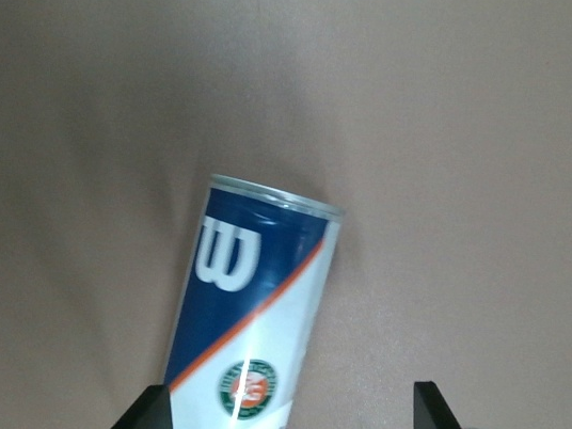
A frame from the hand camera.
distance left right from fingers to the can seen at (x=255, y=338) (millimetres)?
left by 18 mm
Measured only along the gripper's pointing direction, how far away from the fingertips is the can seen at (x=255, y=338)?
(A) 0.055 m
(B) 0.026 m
B
